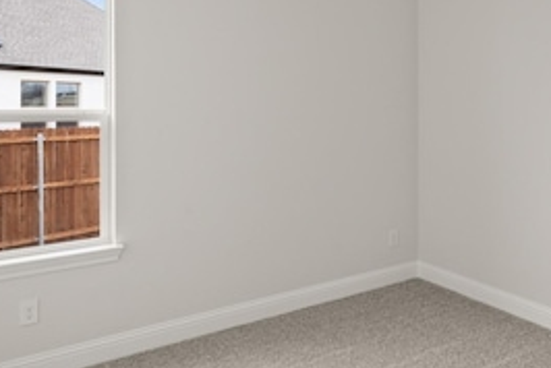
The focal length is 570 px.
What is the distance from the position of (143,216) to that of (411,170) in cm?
190

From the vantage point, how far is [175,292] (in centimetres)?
330

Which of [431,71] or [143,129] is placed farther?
[431,71]

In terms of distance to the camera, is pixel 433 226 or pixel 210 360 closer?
pixel 210 360

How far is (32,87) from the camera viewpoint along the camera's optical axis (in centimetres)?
290

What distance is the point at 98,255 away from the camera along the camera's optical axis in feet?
10.0

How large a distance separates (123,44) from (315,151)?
134 cm

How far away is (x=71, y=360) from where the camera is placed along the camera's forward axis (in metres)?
3.06

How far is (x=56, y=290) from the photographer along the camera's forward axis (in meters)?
3.01

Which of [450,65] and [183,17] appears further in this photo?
[450,65]

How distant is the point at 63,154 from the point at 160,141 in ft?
1.51

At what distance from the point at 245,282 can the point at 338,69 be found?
4.73 ft

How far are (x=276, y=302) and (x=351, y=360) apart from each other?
747 millimetres

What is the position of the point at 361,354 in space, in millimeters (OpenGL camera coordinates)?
(468, -862, -3040)

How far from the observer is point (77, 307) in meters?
3.06

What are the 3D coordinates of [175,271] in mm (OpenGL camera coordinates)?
(-508, -448, -3284)

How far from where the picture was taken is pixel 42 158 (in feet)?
9.84

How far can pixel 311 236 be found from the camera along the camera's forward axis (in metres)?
3.70

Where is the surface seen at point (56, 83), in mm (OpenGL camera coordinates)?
(-1046, 515, -2947)

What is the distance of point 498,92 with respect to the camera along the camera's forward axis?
3.33 m

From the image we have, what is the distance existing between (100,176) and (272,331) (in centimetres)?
127
